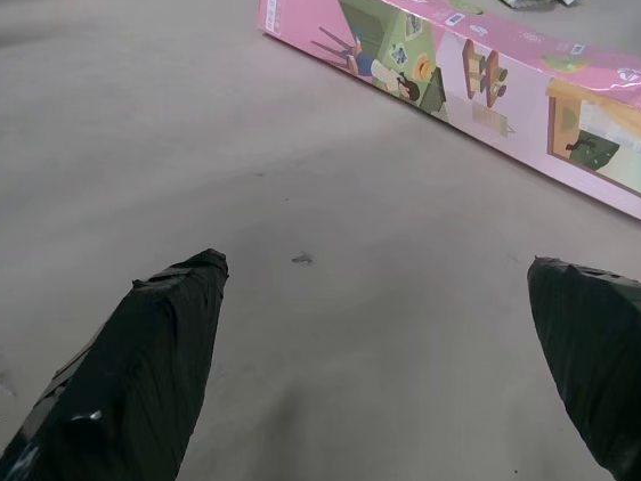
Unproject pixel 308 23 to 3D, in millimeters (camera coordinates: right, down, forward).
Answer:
(-7, -128, 261)

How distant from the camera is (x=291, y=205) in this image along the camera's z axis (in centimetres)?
19.3

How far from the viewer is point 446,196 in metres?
0.217

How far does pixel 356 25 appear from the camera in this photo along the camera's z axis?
9.81 inches

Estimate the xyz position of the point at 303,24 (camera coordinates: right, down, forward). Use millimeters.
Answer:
(-10, -129, 263)

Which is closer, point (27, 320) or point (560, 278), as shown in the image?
point (560, 278)

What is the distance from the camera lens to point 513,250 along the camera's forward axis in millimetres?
202

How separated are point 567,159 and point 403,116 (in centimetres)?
8.9

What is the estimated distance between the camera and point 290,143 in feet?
0.725

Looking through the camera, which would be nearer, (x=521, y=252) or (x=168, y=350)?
(x=168, y=350)

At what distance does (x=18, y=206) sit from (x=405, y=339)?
149 mm

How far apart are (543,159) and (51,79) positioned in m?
0.251

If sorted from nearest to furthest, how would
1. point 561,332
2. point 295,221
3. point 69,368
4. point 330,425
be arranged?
point 69,368, point 561,332, point 330,425, point 295,221

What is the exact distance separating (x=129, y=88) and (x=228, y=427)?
177 mm

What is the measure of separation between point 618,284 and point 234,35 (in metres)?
0.266

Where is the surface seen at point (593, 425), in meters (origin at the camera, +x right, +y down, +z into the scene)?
(0.047, 0.032, 0.076)

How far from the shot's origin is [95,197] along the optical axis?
17.6 cm

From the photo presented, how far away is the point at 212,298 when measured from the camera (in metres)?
0.095

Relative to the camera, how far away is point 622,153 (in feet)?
0.687

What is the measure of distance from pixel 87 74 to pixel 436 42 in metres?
0.180

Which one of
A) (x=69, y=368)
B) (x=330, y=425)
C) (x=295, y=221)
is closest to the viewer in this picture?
(x=69, y=368)

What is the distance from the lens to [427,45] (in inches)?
9.20

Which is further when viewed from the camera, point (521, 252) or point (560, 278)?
point (521, 252)
